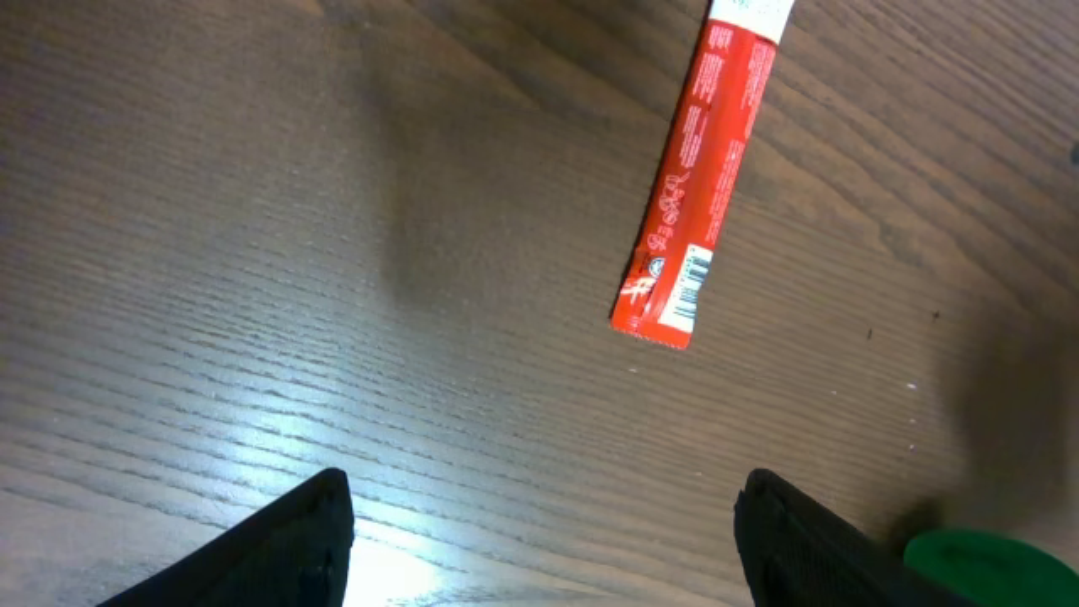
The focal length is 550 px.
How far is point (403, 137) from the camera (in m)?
0.190
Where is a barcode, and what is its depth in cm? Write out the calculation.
Pixel: (680, 311)
Edges: (674, 326), (703, 249)
Span in pixels = √((703 − 674)² + (326 − 249)²) = 82 px
Actual span ≈ 3.2 cm
Depth = focal length × actual span / span in pixels = 550 × 3.2 / 82 = 21.5 cm
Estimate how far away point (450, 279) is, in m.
0.201
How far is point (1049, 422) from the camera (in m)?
0.288
